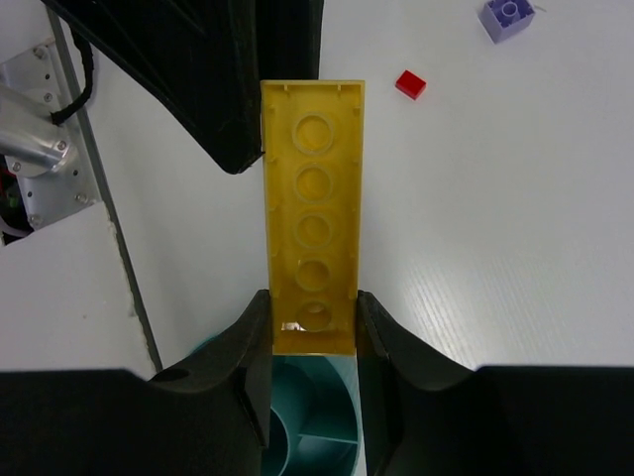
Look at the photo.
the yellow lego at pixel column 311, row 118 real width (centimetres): 3
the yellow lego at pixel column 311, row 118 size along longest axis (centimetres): 9
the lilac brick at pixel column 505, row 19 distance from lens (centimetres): 35
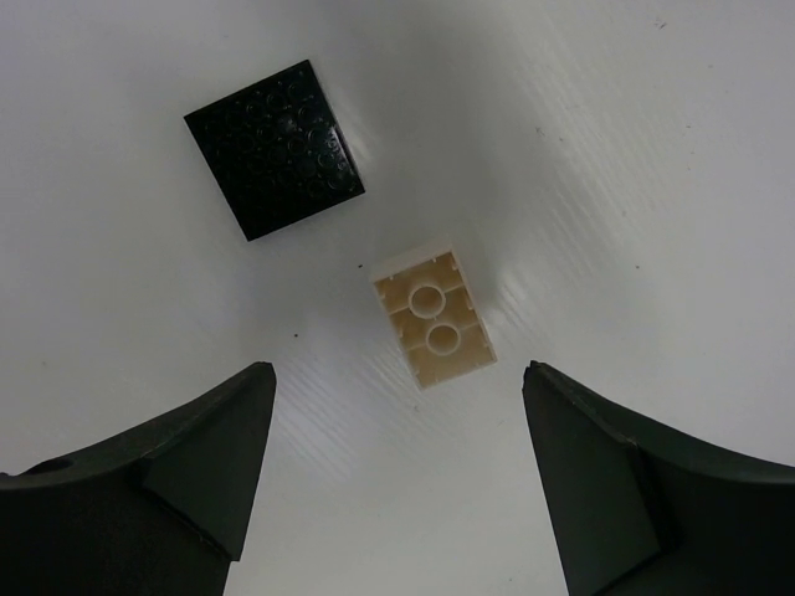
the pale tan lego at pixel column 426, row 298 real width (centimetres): 3
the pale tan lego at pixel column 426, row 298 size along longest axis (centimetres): 5
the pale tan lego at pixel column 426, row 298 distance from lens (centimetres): 18
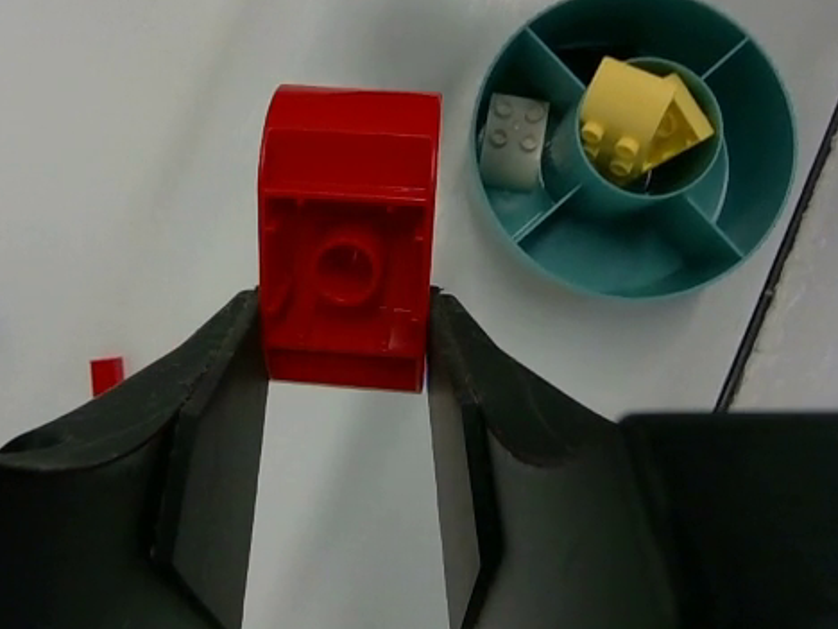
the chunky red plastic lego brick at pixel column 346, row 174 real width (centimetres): 3
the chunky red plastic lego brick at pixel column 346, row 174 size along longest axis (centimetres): 6
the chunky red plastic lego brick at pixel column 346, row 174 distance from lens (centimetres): 13
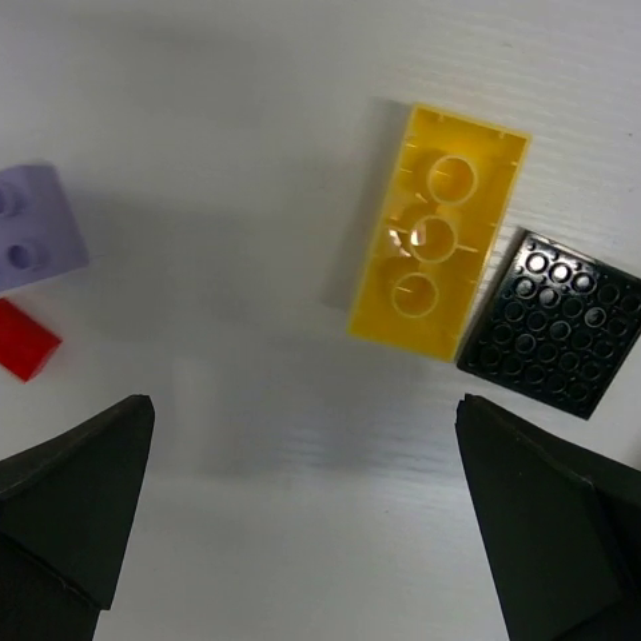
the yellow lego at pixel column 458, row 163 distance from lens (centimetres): 13
